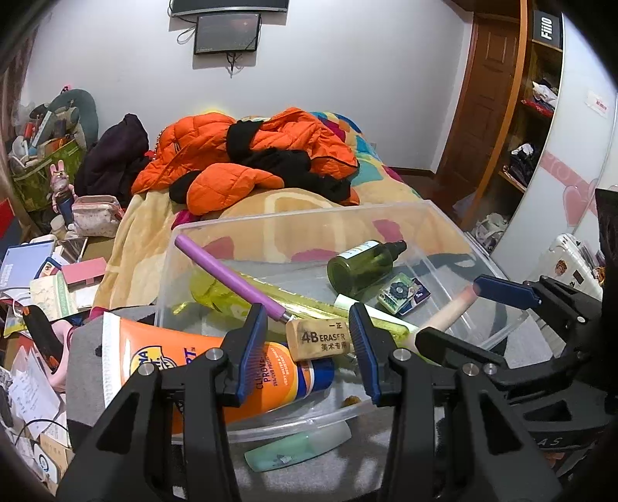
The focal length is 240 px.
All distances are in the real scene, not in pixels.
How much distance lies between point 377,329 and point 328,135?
31.37 inches

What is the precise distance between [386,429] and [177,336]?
158mm

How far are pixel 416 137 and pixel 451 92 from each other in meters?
0.666

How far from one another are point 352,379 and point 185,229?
178mm

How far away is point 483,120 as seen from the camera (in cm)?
145.1

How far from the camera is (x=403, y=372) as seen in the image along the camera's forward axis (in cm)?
6.8

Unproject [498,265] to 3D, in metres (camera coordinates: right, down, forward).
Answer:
(1.178, 0.101, 1.135)

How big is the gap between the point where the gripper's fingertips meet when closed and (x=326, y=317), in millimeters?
35

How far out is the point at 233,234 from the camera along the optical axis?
7.49 inches

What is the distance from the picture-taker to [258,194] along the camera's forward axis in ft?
1.509

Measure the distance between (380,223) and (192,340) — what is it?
0.639 ft

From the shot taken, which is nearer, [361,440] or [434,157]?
[361,440]

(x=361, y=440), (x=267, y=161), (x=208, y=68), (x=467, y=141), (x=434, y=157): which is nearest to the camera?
(x=361, y=440)

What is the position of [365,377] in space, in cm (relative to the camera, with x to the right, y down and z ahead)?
(2.1, 4.8, 7.8)

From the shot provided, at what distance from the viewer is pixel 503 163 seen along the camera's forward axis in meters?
1.027

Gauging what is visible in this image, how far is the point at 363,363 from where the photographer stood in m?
0.084

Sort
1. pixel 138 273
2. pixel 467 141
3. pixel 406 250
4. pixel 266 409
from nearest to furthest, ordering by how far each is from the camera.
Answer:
pixel 266 409 → pixel 406 250 → pixel 138 273 → pixel 467 141

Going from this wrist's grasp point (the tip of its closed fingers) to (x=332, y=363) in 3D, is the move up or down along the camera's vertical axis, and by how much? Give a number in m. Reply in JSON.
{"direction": "down", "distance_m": 0.040}

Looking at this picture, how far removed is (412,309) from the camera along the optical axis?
0.216 m

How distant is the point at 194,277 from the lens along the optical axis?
0.176m

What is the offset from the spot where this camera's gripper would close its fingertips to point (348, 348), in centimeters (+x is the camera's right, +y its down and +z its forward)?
(2.5, 2.8, 0.9)

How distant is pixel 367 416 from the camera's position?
0.466 ft

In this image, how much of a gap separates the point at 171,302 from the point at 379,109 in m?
2.062

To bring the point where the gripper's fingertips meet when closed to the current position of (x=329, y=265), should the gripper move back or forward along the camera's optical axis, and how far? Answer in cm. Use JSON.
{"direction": "forward", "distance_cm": 8.6}

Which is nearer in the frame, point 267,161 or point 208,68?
point 267,161

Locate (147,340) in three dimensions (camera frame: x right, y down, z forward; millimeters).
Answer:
(-74, 42, 85)

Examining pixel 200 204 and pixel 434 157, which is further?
pixel 434 157
